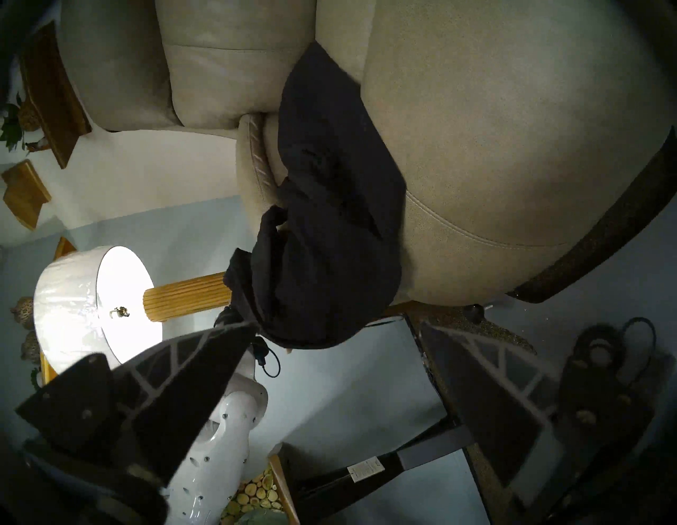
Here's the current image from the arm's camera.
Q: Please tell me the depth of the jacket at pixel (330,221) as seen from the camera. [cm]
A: It's 29.6 cm away.
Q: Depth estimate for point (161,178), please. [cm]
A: 133.8 cm.
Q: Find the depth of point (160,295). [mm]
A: Its depth is about 805 mm.
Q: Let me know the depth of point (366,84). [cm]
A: It's 27.8 cm away.
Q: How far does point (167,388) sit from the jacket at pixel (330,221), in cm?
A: ~24.7 cm
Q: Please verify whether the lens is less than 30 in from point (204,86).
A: Yes.
